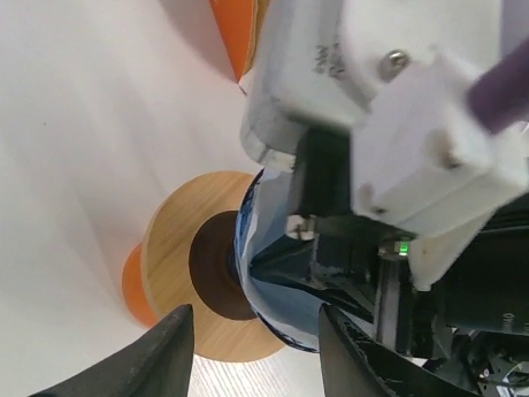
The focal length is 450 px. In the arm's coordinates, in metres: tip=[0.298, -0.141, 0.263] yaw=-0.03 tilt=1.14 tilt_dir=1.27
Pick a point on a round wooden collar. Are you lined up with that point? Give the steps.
Round wooden collar: at (158, 280)
Going straight down, the gripper lands at: (104, 334)
Offset right in the picture ≈ 0.003 m
Offset up in the picture ≈ 0.027 m
Picture right, in the arm's axes = (cos(yaw), sin(yaw)) = (cos(-0.03), sin(-0.03)) = (1.000, -0.030)
Picture up, in the arm's axes = (-sin(yaw), cos(yaw)) = (0.030, 1.000)
Move = offset right × picture right + offset up × picture up = 0.003 × (1.000, -0.030) + 0.027 × (0.030, 1.000) = (0.004, 0.027) m
New position = tip + move = (0.298, -0.141) + (0.004, 0.027) = (0.302, -0.114) m
Distance to move = √(0.004² + 0.027²) = 0.027 m
Lined up (within 0.02 m)? 0.027 ≥ 0.02, so no
